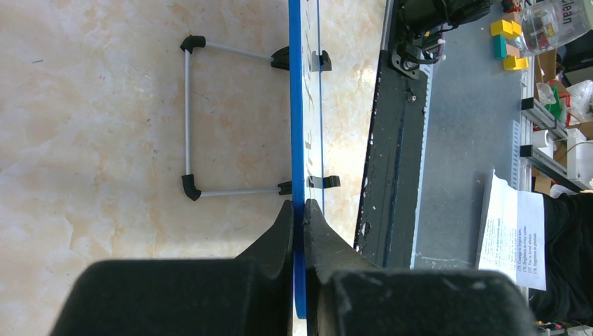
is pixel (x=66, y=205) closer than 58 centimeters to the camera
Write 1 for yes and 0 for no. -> 1
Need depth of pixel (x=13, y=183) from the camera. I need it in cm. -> 21.6 centimeters
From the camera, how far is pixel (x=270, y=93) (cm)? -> 34.5 centimeters
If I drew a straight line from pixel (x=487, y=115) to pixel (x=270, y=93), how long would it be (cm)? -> 53.6 centimeters
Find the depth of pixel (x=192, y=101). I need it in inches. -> 11.6 inches
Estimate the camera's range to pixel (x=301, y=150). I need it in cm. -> 14.1 centimeters
